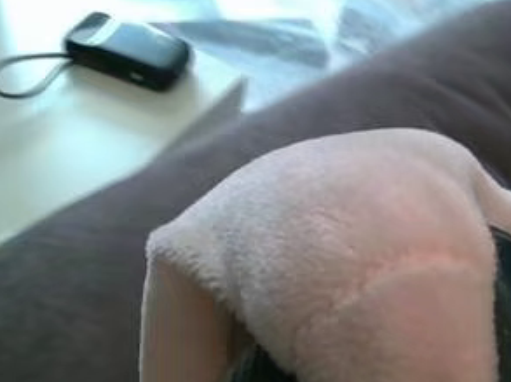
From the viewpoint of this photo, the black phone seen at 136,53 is 73.0 cm away.
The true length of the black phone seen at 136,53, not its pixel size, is 12.4 cm.
